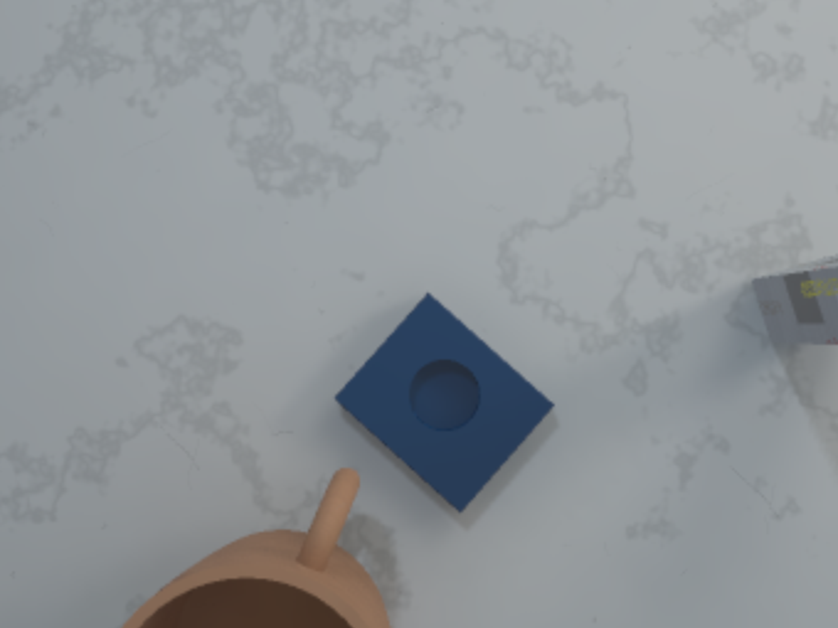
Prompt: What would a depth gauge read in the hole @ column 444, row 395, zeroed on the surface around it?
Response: about 0.4 inches

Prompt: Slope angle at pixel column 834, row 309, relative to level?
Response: about 90 deg

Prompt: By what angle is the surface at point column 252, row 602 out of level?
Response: about 0 deg

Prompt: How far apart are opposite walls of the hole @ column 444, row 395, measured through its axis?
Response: about 1.1 inches

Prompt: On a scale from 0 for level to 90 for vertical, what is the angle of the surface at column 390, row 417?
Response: about 0 deg

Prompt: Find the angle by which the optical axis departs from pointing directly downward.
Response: about 1 deg

